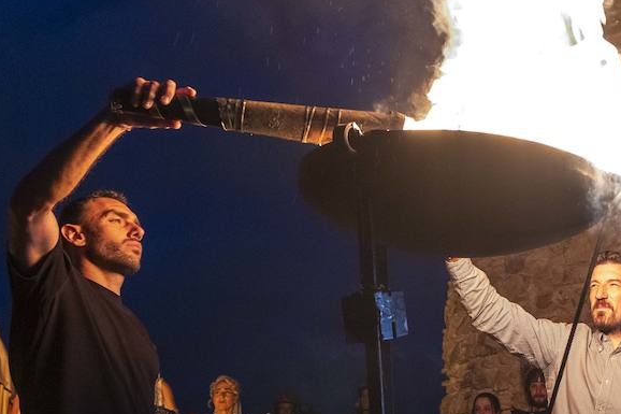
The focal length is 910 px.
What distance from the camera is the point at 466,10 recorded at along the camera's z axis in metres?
3.14

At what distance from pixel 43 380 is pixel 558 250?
20.0 feet

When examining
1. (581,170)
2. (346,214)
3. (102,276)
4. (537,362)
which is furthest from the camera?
(537,362)

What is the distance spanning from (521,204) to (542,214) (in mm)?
77

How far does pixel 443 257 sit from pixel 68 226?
109 centimetres

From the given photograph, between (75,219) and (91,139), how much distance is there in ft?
2.28

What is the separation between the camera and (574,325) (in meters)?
2.78

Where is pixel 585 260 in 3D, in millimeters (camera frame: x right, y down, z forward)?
(2305, 450, 7406)

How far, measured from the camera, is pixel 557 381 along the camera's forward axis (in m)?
2.75

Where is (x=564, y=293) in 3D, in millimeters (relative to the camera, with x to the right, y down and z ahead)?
(2166, 732, 7530)

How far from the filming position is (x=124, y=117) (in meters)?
2.01

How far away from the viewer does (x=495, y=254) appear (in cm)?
238

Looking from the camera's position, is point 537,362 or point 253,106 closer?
point 253,106

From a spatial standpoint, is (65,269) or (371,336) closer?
(371,336)

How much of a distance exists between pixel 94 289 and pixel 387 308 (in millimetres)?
930

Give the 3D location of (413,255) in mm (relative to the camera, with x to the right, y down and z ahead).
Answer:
(286, 134, 2503)

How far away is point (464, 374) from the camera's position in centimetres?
818

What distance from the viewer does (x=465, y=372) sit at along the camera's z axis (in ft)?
26.8

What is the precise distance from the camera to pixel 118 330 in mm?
2470

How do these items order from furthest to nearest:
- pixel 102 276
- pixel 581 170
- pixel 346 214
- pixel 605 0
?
pixel 605 0 → pixel 102 276 → pixel 346 214 → pixel 581 170

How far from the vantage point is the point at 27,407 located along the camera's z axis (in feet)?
7.51

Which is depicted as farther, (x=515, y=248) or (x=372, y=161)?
(x=515, y=248)

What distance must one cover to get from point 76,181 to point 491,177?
94 centimetres
